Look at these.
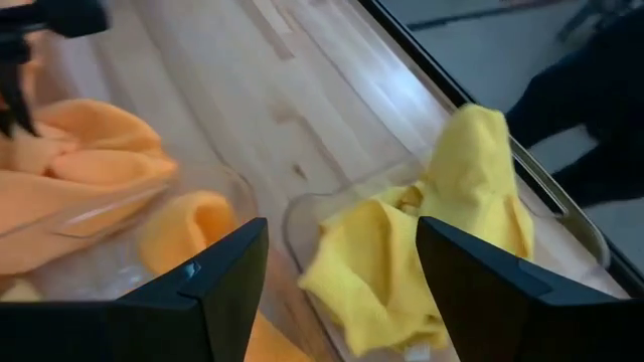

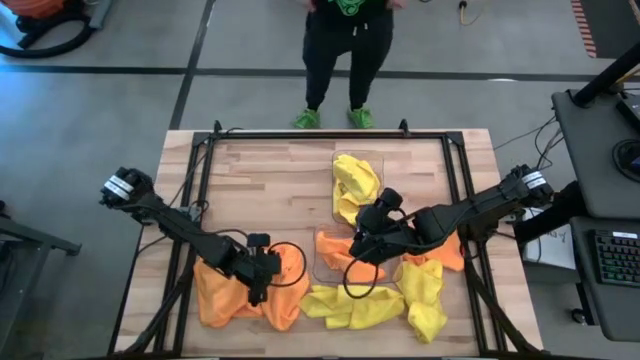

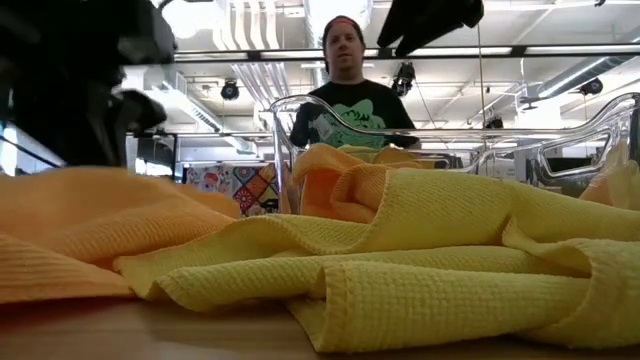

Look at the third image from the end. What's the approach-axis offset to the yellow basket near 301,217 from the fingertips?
21.5 cm
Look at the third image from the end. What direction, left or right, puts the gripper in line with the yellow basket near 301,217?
left
